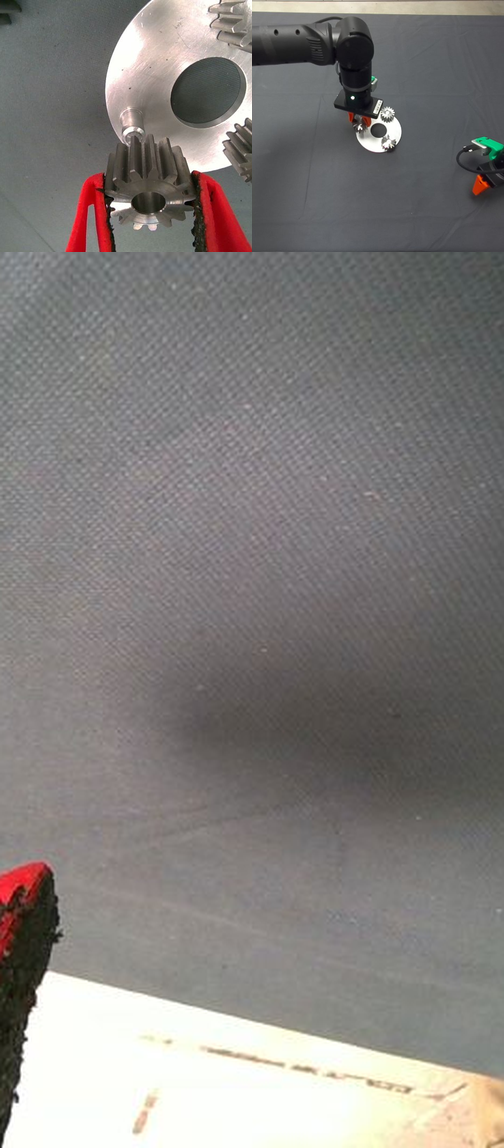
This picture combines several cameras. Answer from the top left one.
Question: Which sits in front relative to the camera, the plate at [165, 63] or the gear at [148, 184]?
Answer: gear

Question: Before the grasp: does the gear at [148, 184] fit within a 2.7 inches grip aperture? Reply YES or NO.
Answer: YES

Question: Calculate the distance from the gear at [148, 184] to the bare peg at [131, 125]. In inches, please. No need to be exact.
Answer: 2

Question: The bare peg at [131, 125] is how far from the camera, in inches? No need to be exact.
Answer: 5

